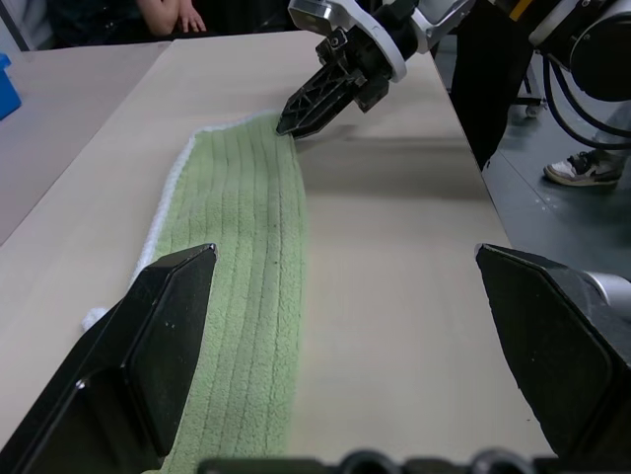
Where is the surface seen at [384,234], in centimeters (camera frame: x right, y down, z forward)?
(4.9, -0.3, 27.2)

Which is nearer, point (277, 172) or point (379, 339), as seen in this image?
point (379, 339)

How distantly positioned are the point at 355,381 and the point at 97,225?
23.6cm

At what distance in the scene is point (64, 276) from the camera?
0.27 metres

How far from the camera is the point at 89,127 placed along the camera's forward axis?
0.44 metres

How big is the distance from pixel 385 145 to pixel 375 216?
0.313 feet

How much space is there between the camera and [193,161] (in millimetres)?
352

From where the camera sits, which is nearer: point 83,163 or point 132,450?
point 132,450

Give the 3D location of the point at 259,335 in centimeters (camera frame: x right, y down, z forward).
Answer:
(-3.1, 5.5, 22.3)

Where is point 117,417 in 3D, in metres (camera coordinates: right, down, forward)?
(-0.031, 0.028, 0.060)

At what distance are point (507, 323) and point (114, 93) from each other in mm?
557

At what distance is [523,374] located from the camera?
0.266ft

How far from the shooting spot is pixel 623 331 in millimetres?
62

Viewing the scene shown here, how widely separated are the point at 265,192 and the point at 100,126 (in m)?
0.26

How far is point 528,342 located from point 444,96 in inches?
14.97

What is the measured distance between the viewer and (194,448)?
181mm

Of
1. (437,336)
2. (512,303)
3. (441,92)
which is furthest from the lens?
(441,92)

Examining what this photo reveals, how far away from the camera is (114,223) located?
0.30 meters

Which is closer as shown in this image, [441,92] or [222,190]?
[222,190]

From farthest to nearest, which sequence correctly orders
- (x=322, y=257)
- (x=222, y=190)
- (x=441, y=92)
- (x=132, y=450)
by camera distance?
1. (x=441, y=92)
2. (x=222, y=190)
3. (x=322, y=257)
4. (x=132, y=450)

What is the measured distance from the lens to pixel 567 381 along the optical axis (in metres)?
0.07

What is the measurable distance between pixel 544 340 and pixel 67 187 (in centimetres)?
39.3

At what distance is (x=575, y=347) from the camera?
0.07 metres
